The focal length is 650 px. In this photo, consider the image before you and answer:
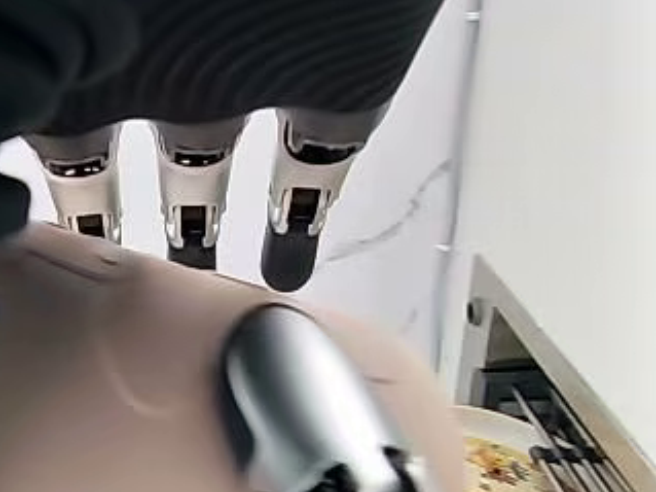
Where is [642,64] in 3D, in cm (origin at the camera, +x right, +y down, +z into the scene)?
(19.5, -11.0, 51.1)

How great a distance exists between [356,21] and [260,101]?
0.65 inches

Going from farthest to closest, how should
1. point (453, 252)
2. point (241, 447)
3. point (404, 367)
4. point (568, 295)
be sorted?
point (453, 252)
point (568, 295)
point (404, 367)
point (241, 447)

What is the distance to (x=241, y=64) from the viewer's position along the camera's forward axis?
86 mm

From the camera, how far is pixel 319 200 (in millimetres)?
151

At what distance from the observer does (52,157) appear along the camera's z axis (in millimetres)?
129

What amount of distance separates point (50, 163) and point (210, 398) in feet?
0.196

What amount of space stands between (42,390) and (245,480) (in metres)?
0.043

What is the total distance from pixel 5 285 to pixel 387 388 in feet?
0.296

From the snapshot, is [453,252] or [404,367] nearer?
[404,367]

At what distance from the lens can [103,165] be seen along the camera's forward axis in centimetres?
14.1

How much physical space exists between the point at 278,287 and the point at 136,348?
5.6 cm

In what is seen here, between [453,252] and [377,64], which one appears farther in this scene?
[453,252]

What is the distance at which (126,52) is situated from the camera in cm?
7.3

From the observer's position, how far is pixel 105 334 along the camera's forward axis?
0.117 metres

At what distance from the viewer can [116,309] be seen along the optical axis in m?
0.120

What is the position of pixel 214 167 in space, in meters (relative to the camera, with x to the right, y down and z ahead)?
(-0.024, -0.016, 0.140)

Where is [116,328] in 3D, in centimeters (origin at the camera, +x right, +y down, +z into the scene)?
(-4.0, 1.5, 11.9)

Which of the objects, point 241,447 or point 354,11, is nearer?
point 354,11

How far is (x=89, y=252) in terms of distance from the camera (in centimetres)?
12.3

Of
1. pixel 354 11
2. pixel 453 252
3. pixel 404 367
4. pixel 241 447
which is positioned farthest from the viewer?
pixel 453 252

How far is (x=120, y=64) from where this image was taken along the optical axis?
0.074 metres

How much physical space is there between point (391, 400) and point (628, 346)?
365 mm
